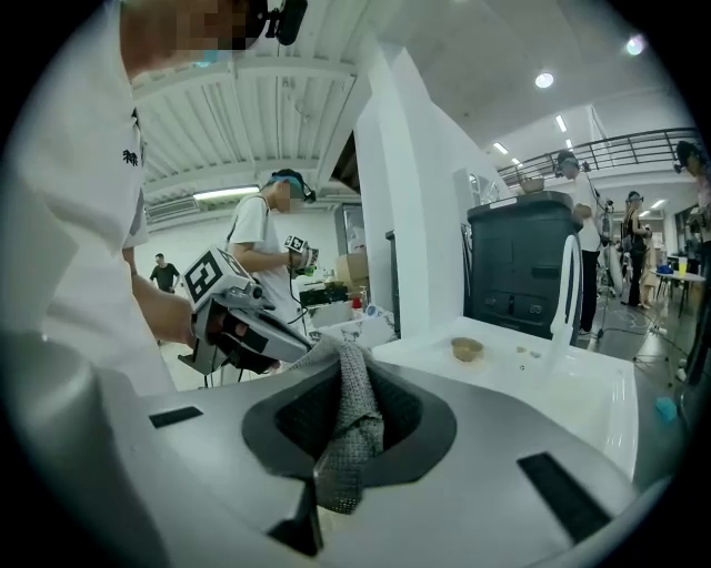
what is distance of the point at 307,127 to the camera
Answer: It's roughly 1.623 meters from the lens.
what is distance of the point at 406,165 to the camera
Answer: It's roughly 0.636 meters from the lens.
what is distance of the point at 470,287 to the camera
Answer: It's roughly 0.836 meters from the lens.
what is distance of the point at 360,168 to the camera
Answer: It's roughly 1.501 meters from the lens.
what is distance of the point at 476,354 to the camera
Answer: It's roughly 0.487 meters from the lens.
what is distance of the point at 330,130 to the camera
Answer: It's roughly 1.605 meters from the lens.
